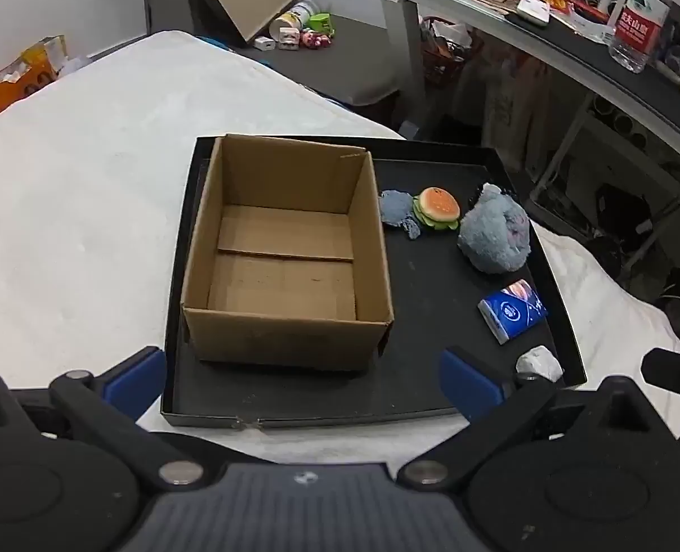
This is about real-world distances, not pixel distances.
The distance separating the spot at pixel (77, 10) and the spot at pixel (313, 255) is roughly 1557 mm.
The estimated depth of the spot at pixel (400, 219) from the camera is 472 mm.
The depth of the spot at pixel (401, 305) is 424 mm.
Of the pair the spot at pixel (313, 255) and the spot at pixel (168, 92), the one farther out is the spot at pixel (168, 92).
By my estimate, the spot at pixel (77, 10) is 1127 mm from the camera.
